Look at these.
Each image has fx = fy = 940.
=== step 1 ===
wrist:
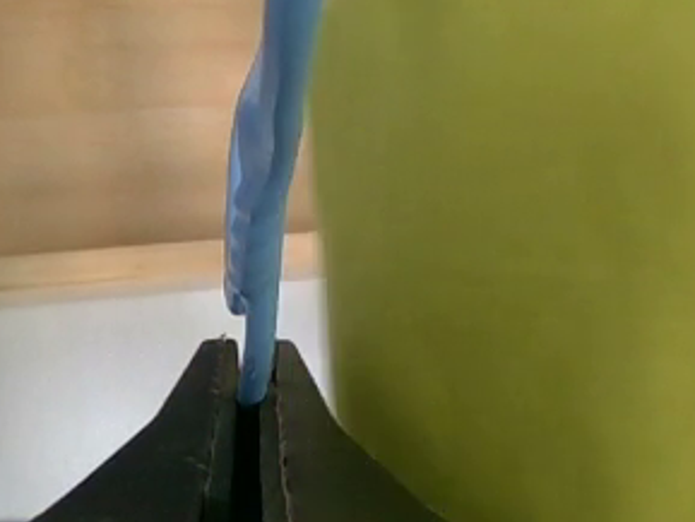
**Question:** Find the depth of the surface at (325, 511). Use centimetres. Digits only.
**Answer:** 8.1

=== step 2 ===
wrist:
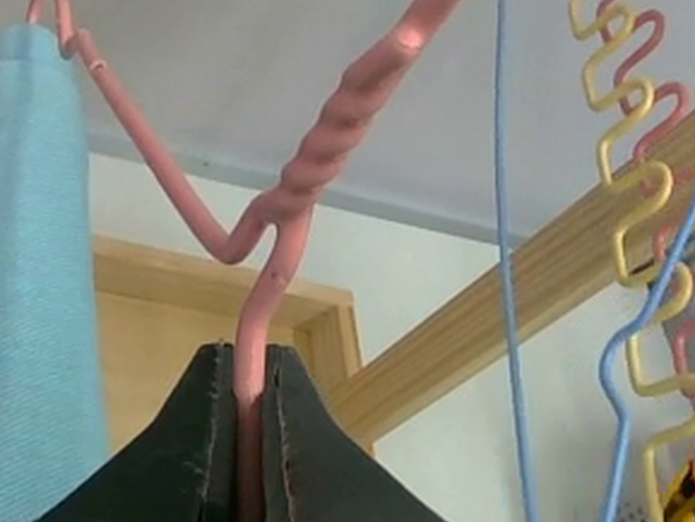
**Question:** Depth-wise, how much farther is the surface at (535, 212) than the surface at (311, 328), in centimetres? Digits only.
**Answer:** 25.3

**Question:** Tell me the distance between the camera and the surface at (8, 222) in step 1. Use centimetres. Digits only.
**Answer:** 45.3

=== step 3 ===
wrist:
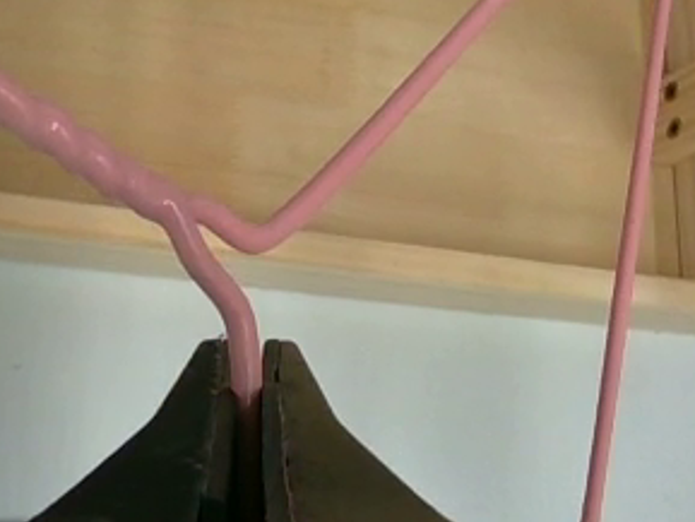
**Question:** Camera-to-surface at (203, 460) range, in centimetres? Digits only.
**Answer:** 9.3

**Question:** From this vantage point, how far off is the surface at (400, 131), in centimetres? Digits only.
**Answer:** 49.9

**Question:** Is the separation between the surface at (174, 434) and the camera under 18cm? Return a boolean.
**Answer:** true

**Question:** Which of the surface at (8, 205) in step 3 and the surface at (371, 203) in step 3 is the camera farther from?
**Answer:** surface at (371, 203) in step 3

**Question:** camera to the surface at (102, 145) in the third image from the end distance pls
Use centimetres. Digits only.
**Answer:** 47.9

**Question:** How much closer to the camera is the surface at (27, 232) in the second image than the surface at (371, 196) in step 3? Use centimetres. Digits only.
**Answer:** 23.9

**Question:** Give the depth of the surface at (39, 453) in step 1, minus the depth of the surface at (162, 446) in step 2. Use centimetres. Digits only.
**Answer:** 34.6

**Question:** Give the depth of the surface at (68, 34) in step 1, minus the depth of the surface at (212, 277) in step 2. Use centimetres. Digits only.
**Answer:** -22.0

